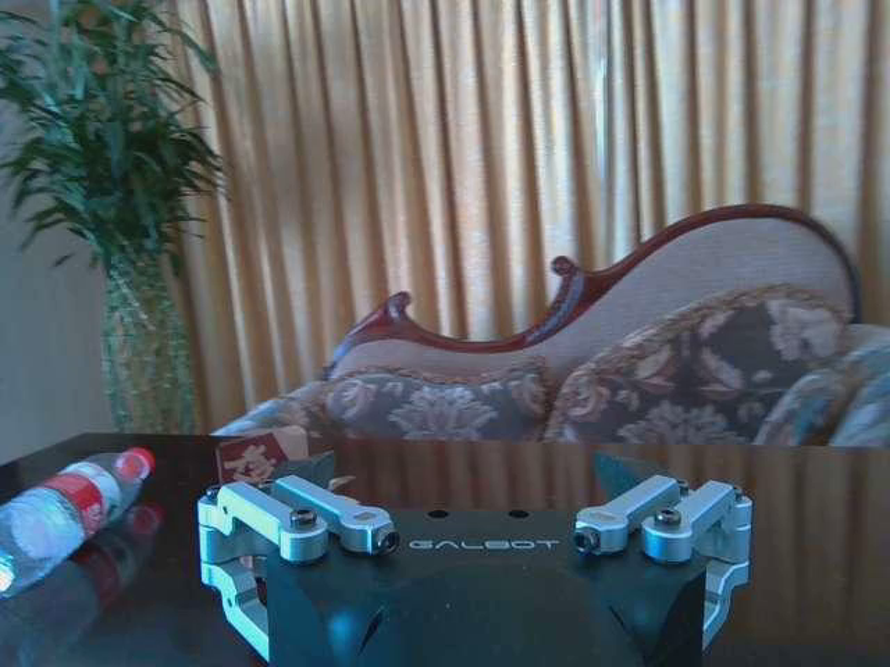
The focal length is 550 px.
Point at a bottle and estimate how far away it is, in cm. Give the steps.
Position in the image: (63, 519)
Endpoints: (44, 481), (85, 541)
Span in pixels = √((85 - 44)² + (541 - 481)²) = 73 px
Real span ≈ 6.1 cm
Distance = focal length × real span / span in pixels = 550 × 6.1 / 73 = 46.0 cm
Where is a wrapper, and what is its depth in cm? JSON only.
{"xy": [267, 453], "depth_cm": 43.4}
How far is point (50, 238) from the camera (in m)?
2.555
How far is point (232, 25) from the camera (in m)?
2.453
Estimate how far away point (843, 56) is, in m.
1.886
